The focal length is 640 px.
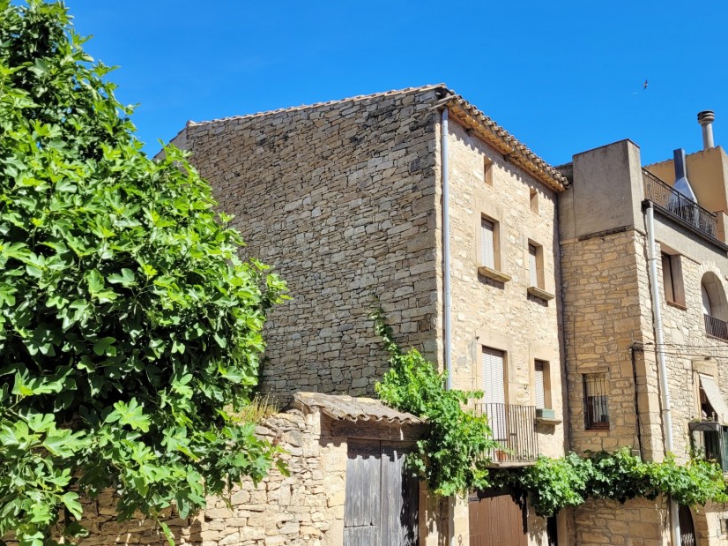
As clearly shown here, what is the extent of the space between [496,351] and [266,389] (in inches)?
177

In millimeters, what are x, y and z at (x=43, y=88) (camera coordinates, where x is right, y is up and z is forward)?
(-2639, 1519, 5431)

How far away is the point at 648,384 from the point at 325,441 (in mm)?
7398

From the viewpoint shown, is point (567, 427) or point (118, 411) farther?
point (567, 427)

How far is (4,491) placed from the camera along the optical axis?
427cm

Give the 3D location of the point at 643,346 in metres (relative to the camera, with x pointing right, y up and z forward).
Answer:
(5.62, -1.47, 12.47)

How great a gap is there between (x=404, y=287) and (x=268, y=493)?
4473 millimetres

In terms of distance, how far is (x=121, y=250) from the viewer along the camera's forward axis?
4847mm

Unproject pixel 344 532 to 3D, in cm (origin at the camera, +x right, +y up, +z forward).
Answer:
(-25, -335, 818)

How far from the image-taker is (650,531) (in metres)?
11.8

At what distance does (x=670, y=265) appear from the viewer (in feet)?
47.8

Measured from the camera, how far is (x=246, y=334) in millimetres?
5889

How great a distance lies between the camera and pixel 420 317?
34.0 feet

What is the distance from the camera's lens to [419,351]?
10.2m

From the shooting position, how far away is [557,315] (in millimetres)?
13412

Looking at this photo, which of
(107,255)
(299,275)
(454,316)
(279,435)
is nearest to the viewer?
(107,255)

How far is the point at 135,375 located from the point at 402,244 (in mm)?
6374

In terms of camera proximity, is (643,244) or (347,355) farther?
(643,244)

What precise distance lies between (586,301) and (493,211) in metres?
3.30

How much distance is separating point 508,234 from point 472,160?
64.7 inches

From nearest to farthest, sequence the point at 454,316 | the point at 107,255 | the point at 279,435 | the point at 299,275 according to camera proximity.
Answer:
the point at 107,255, the point at 279,435, the point at 454,316, the point at 299,275

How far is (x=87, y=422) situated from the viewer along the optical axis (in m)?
4.84
